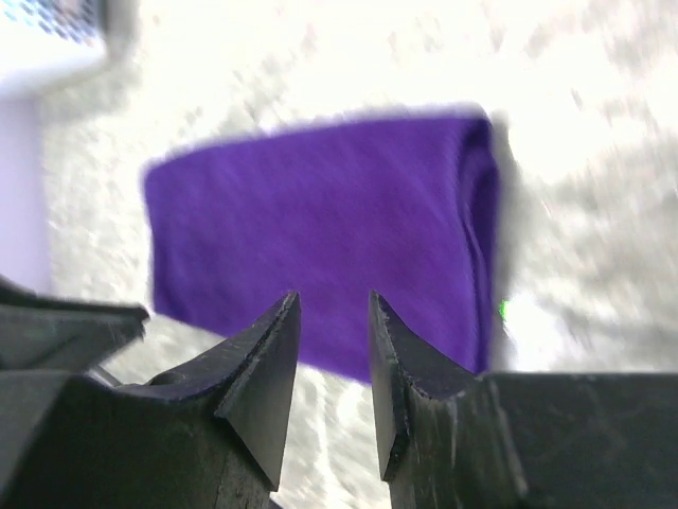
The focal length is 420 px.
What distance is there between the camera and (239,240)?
1.045 ft

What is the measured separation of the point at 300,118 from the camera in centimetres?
27.5

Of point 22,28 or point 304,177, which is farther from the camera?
point 22,28

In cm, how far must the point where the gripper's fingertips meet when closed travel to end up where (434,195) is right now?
8.8

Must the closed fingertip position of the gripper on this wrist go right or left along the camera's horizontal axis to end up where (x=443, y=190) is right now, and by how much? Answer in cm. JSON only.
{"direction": "right", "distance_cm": 5.1}

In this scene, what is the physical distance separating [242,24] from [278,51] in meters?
0.047

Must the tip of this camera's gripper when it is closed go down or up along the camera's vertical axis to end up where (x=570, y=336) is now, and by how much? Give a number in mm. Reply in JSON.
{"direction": "down", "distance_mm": 19}

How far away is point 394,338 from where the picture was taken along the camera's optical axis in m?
0.100

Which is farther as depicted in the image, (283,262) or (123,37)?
(123,37)

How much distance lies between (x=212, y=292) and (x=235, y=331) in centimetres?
4.1

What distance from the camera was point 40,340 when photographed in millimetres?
246

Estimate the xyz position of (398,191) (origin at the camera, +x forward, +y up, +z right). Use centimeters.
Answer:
(22.2, 3.2, 2.7)

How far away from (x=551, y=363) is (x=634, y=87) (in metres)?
0.120

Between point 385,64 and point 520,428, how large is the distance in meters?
0.231

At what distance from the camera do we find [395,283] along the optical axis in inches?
9.14

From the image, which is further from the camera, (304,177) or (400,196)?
(304,177)

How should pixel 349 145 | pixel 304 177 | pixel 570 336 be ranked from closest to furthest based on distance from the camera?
pixel 570 336, pixel 349 145, pixel 304 177

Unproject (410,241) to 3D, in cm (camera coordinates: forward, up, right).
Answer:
(22.4, 0.6, 3.4)

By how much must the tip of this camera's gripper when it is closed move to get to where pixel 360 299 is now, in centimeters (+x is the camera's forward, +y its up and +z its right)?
(10.3, -1.0, 1.3)

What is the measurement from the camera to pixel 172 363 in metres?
0.426

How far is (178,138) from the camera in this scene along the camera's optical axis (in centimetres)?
37.4

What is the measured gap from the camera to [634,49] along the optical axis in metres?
0.159

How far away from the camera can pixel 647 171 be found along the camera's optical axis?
0.525ft

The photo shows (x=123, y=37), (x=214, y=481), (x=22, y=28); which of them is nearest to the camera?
(x=214, y=481)

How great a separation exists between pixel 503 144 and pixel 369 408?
0.174 metres

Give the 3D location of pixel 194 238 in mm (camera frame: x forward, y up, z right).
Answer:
(349, 12, -128)

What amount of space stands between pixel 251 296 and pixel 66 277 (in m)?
0.457
